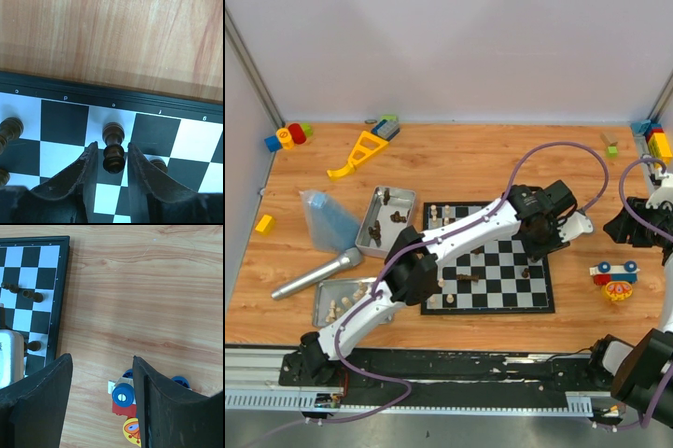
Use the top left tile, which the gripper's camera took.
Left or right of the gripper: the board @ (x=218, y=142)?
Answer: Easy: right.
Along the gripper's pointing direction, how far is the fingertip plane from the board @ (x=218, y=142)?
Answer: Estimated 1.7 centimetres.
